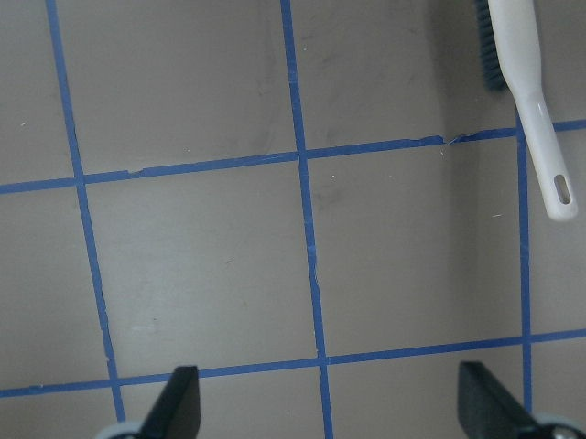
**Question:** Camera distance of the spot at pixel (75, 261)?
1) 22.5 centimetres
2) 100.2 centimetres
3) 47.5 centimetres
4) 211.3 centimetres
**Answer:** 3

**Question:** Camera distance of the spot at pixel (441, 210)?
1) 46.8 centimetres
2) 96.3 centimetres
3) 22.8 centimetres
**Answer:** 1

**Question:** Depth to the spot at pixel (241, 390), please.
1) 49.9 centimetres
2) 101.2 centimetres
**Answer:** 1

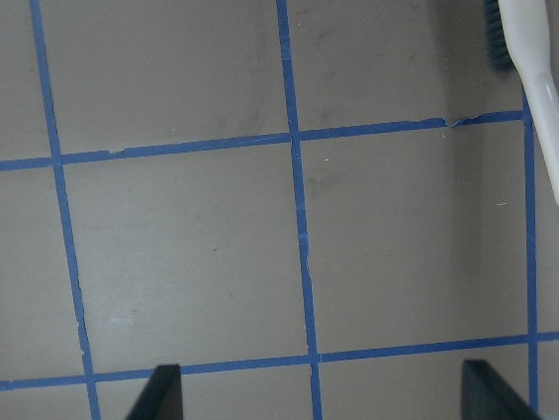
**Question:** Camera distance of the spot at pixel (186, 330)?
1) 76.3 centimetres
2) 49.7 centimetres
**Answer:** 2

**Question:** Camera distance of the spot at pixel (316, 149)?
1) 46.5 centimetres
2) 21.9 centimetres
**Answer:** 1

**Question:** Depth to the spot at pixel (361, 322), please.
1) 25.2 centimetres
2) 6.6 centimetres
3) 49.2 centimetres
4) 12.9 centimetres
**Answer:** 3

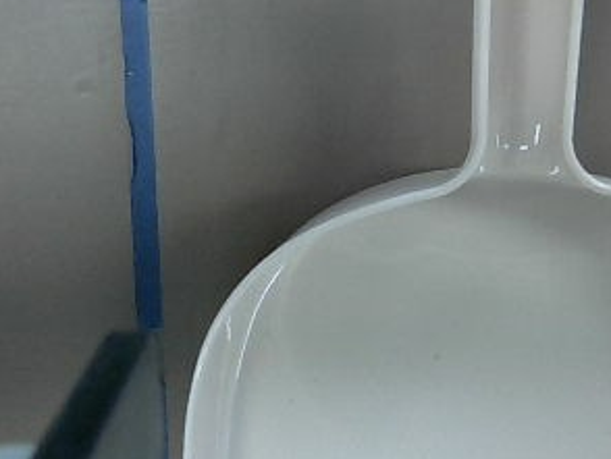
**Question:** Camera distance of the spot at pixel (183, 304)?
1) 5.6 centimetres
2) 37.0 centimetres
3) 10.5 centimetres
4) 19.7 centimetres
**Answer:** 2

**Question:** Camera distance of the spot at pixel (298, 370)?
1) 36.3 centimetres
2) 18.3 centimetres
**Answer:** 1

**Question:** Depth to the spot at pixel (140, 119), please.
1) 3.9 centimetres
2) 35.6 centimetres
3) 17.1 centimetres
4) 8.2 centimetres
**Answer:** 2

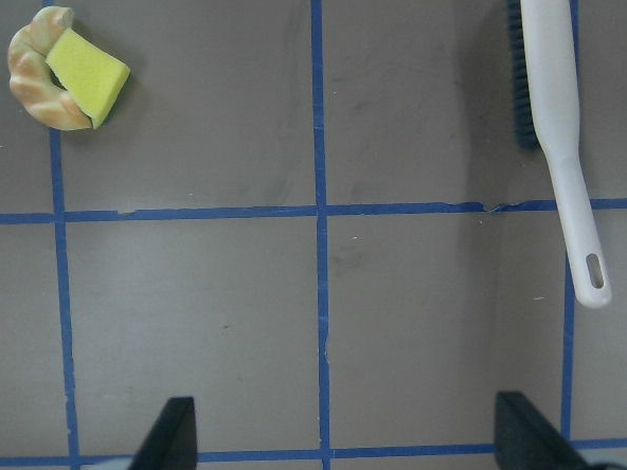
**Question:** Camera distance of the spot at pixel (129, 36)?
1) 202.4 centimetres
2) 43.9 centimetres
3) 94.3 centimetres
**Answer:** 2

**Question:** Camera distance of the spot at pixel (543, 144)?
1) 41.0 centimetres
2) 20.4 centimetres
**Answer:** 1

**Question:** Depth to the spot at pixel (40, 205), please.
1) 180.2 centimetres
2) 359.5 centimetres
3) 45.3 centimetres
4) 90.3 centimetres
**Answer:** 3

